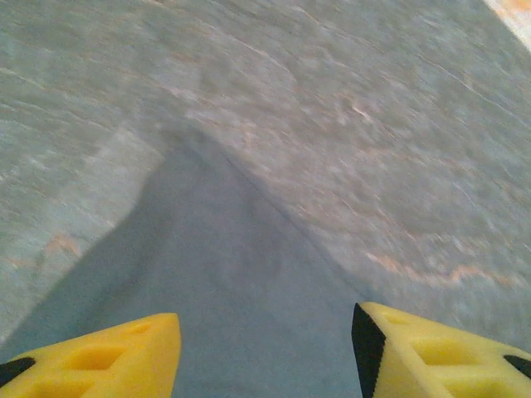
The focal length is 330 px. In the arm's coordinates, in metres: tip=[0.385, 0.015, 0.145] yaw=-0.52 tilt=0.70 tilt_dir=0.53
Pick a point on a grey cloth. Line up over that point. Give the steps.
Grey cloth: pixel (207, 250)
Going straight down, the gripper lands at: (191, 278)
Offset right in the picture ≈ 0.011 m
Offset up in the picture ≈ 0.018 m
Picture right, in the arm's axes = (cos(yaw), sin(yaw)) = (cos(-0.52), sin(-0.52)) = (0.868, -0.497)
Picture up, in the arm's axes = (-sin(yaw), cos(yaw)) = (0.497, 0.868)
Move = offset right × picture right + offset up × picture up = 0.011 × (0.868, -0.497) + 0.018 × (0.497, 0.868) = (0.018, 0.010) m
New position = tip + move = (0.385, 0.015) + (0.018, 0.010) = (0.403, 0.025) m
Length of the move = √(0.018² + 0.010²) = 0.021 m
Lined up to begin with (within 0.02 m)? 0.021 ≥ 0.02, so no
